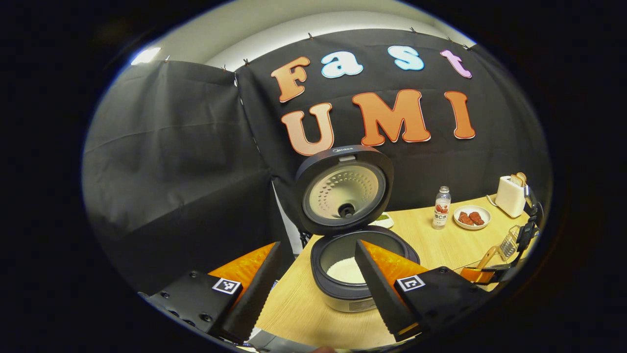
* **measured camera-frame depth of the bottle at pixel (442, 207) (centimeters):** 42.4
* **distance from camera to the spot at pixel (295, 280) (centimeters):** 38.3
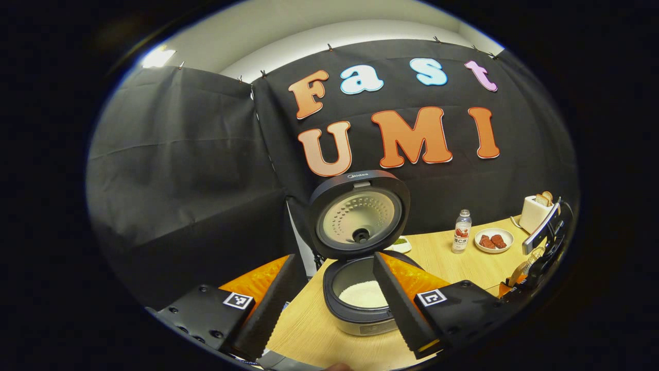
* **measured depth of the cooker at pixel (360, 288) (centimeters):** 33.5
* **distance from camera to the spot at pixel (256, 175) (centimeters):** 87.7
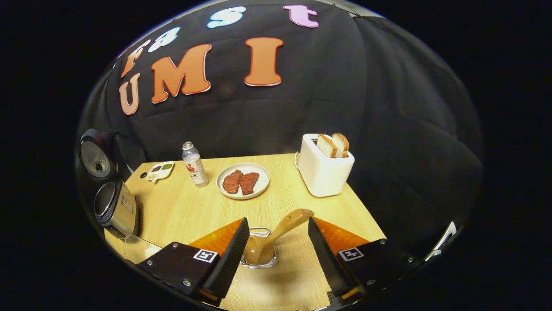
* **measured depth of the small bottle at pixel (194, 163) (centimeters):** 41.2
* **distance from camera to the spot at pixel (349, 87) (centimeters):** 55.3
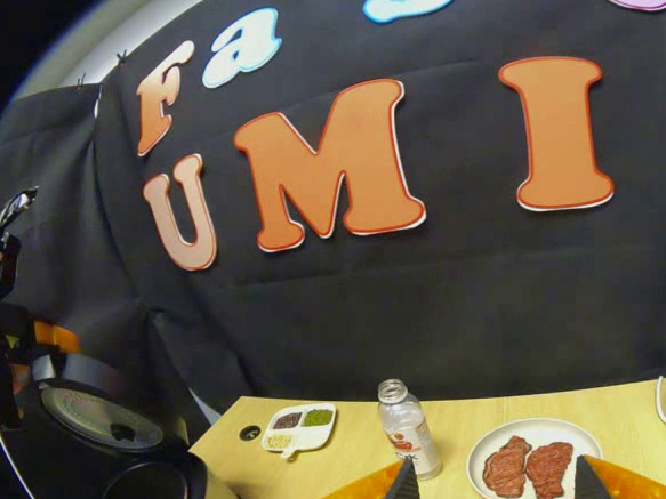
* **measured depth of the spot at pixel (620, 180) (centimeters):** 43.9
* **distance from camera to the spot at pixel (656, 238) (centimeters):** 42.5
